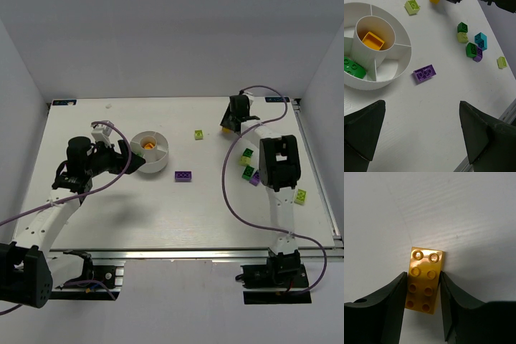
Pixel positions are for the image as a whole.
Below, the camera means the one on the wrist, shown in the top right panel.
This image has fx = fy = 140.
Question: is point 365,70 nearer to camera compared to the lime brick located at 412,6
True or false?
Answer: true

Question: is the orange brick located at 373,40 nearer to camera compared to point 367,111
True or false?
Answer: false

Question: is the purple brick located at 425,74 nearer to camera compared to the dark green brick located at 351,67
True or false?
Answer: false

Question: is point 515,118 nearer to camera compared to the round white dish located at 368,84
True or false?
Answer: false

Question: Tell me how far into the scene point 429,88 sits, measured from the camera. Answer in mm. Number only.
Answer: 398

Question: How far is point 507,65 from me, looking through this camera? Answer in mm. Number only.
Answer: 694

